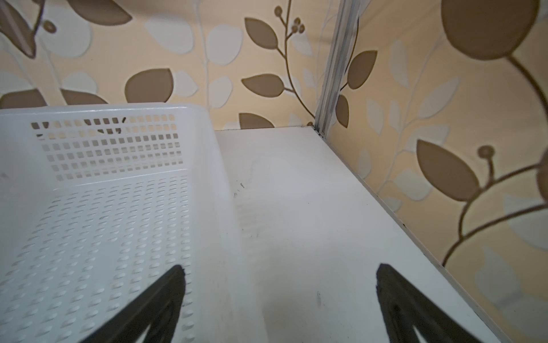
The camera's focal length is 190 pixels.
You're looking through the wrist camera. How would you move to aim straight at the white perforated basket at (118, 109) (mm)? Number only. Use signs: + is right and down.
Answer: -228, -33
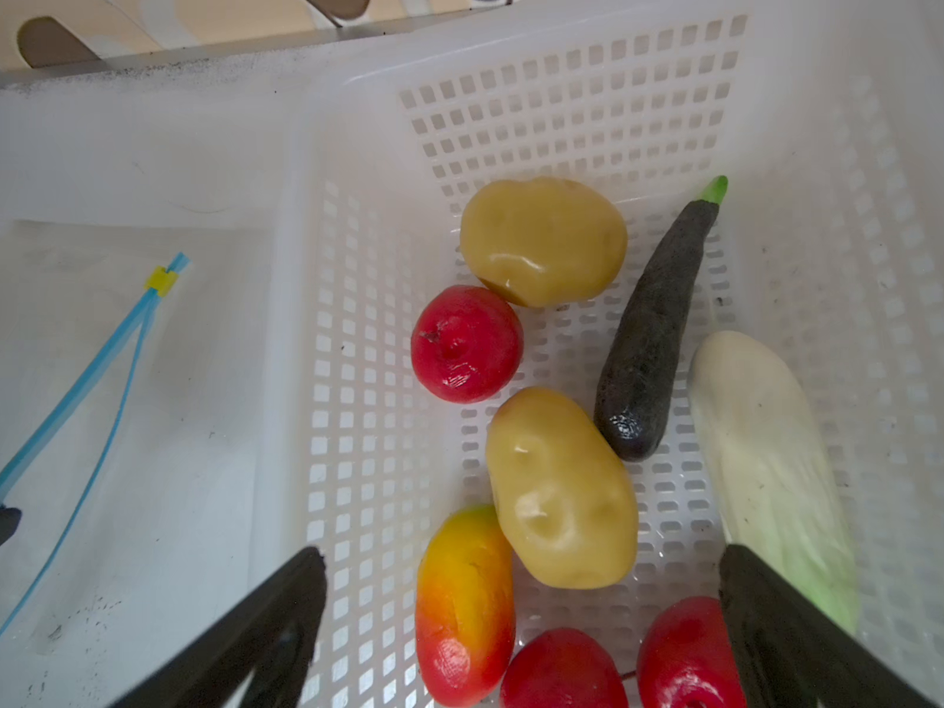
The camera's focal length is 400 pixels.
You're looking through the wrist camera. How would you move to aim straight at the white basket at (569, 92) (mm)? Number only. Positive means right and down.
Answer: +25, -104
